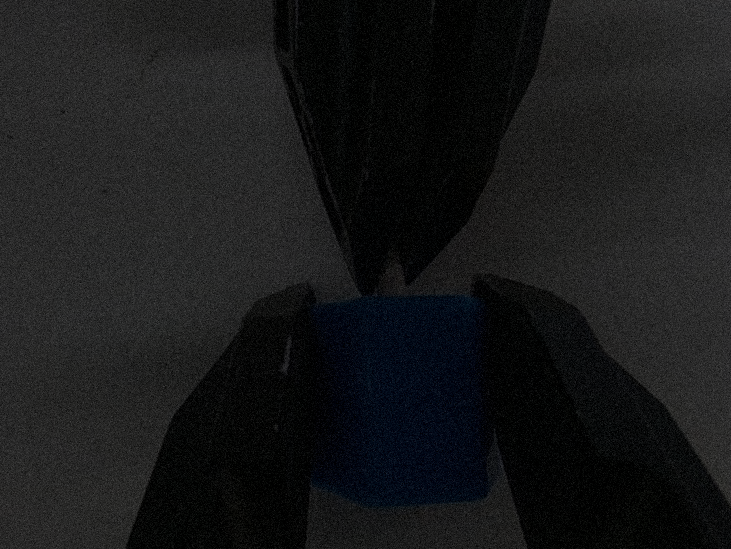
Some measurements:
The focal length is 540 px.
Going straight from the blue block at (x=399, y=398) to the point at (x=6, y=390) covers 0.074 meters.
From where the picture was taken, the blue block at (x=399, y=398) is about 0.076 meters away.
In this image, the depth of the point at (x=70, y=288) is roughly 0.101 meters.
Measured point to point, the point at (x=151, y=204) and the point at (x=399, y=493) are 0.072 meters apart.
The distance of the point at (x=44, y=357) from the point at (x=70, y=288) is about 0.013 meters.
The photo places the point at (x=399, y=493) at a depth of 0.075 meters.
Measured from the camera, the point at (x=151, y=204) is 0.106 meters away.
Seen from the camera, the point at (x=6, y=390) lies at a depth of 0.096 meters.
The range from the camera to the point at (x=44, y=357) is 0.098 meters.
